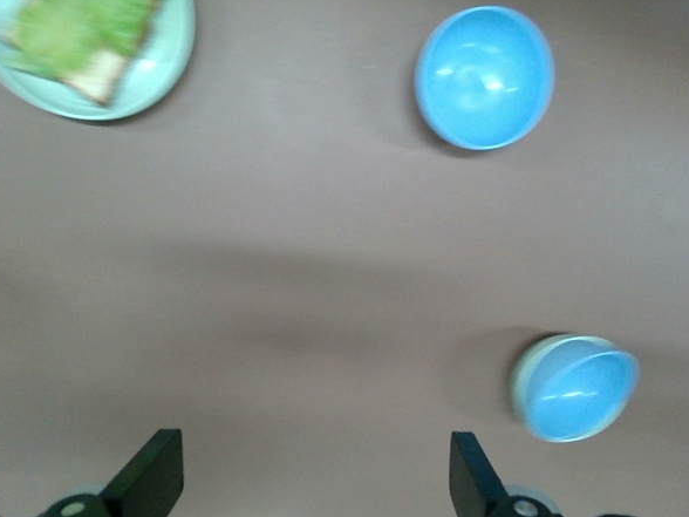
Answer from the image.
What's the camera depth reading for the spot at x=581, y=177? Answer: 53.2 centimetres
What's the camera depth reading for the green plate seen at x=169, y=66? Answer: 45.4 centimetres
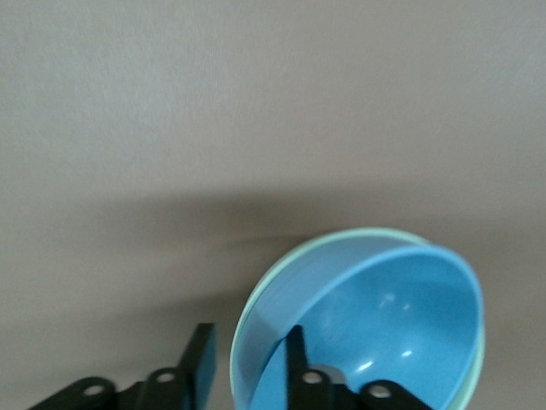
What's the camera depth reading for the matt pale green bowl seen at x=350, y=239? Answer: 23.3 centimetres
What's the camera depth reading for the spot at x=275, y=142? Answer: 22.8 centimetres
